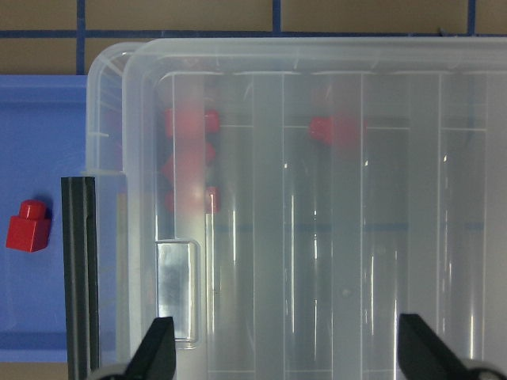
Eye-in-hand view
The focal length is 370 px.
To line the gripper up with the red block at (28,227), it needs to move 273 mm to the left.
The z-distance from the camera to the red block at (28,227) is 419 mm.
